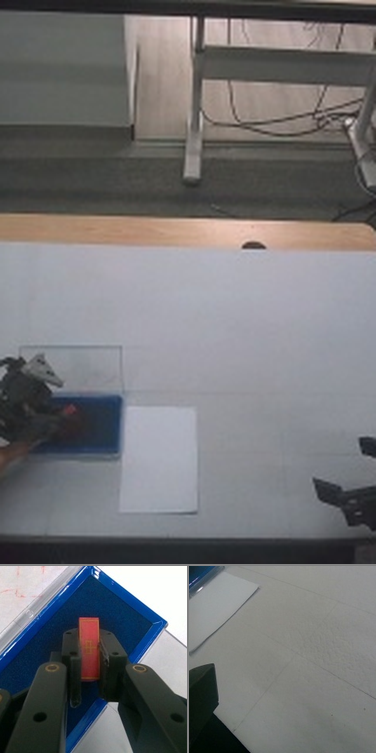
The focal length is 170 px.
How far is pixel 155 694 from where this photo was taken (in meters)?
0.067

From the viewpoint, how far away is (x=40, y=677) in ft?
0.232

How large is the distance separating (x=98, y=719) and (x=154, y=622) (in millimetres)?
90

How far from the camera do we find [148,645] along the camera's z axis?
0.453 feet

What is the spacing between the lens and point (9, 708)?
6.0 cm

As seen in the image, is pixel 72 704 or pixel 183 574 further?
pixel 183 574

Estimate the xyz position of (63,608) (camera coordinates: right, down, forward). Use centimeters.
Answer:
(-2.4, -4.0, 13.2)

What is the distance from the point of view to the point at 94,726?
0.135 meters

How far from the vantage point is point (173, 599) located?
166 mm

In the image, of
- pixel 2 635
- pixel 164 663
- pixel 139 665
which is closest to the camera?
pixel 139 665

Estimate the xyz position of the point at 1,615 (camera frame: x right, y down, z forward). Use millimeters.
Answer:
(-79, -38, 136)

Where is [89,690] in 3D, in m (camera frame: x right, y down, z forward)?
(-0.003, 0.023, 0.125)

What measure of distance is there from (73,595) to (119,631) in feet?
0.155

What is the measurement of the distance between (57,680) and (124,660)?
36 millimetres

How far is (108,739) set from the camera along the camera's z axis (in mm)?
135

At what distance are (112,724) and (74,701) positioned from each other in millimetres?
62

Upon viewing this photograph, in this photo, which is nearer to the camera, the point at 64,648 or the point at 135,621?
the point at 64,648

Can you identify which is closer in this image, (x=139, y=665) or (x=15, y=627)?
(x=139, y=665)

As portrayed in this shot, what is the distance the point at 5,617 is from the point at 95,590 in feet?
0.258

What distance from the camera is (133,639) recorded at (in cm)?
13.8

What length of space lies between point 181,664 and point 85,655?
0.322ft

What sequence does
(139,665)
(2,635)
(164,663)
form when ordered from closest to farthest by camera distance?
1. (139,665)
2. (2,635)
3. (164,663)

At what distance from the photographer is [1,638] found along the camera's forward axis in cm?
13.3
